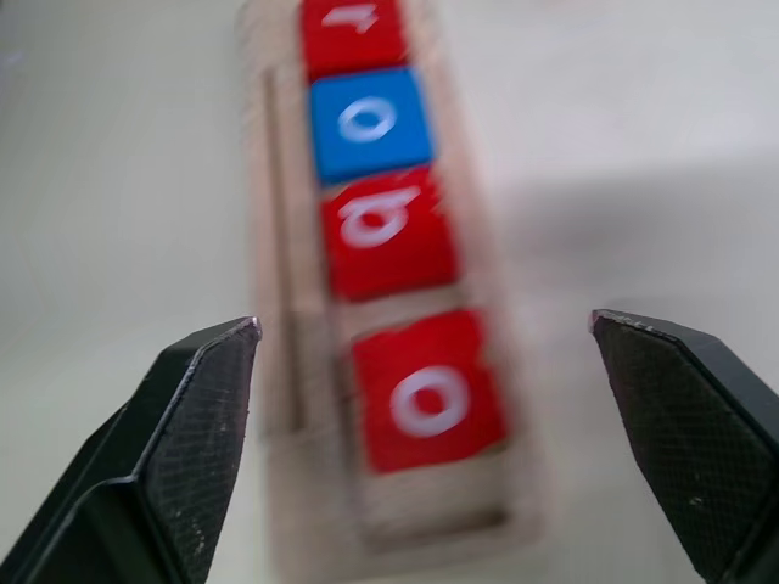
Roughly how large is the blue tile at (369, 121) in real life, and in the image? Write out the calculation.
Actual size ≈ 3.1 cm
Endpoints: (313, 135), (423, 109)
Apparent size = √((423 − 313)² + (135 − 109)²) = 113 px
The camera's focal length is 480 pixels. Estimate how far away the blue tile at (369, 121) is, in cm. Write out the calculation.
Depth = focal length × actual size / apparent size = 480 × 3.1 / 113 = 13.2 cm
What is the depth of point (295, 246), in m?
0.124
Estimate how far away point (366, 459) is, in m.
0.107
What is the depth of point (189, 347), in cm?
7.4
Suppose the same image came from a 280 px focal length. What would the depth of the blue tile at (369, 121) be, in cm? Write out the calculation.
Depth = focal length × actual size / apparent size = 280 × 3.1 / 113 = 7.7 cm
